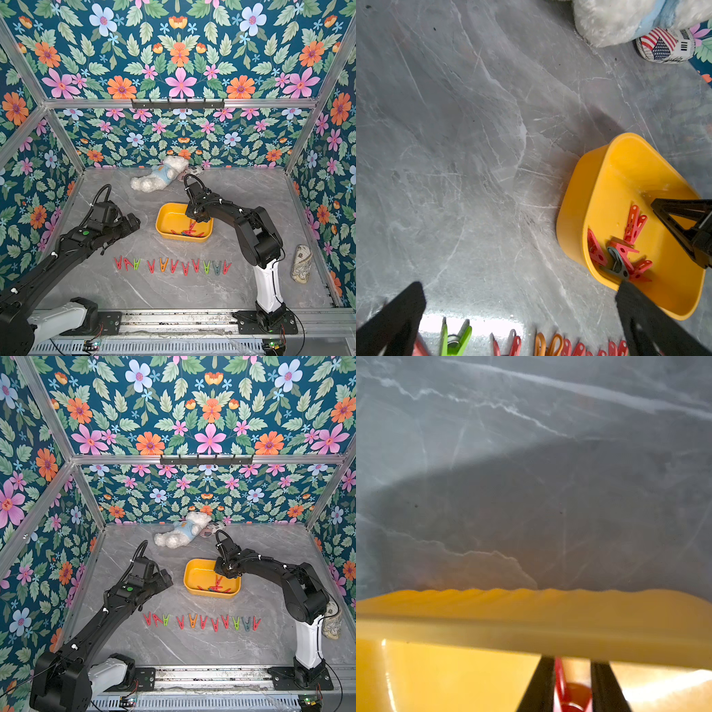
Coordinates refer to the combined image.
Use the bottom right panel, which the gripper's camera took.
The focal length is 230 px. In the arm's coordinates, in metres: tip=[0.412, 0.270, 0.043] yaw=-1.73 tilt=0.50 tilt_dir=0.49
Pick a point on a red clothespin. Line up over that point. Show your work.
Red clothespin: at (569, 708)
Spot straight below the gripper: (567, 663)
Gap right in the image ~ -0.006 m
Gap up in the image ~ -0.039 m
Image right, in the arm's axes = (cos(yaw), sin(yaw)) = (cos(-1.73), sin(-1.73)) = (-0.159, -0.987)
Image up, in the arm's axes = (-sin(yaw), cos(yaw)) = (0.987, -0.159)
Move = gap right * image right + gap up * image up = -0.006 * (-0.159, -0.987) + (-0.039) * (0.987, -0.159) = (-0.038, 0.012) m
Target = tip + move = (0.412, 0.270) + (-0.038, 0.012) = (0.374, 0.282) m
Distance to move = sqrt((-0.038)**2 + 0.012**2) = 0.040 m
Already lined up (within 0.02 m)? 0.040 >= 0.02, so no
